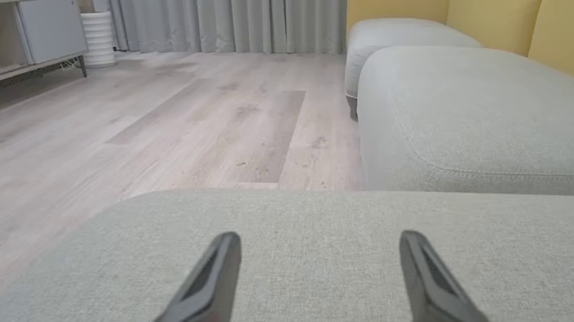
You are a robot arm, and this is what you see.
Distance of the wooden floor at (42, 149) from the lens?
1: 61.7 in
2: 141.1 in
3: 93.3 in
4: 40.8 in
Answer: 1: 61.7 in
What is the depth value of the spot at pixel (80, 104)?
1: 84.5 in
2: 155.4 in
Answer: 1: 84.5 in
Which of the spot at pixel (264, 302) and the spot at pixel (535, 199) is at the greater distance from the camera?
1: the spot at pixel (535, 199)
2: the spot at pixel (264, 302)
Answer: 1: the spot at pixel (535, 199)
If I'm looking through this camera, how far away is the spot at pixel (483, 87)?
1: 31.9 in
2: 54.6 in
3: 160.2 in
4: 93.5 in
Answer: 1: 31.9 in
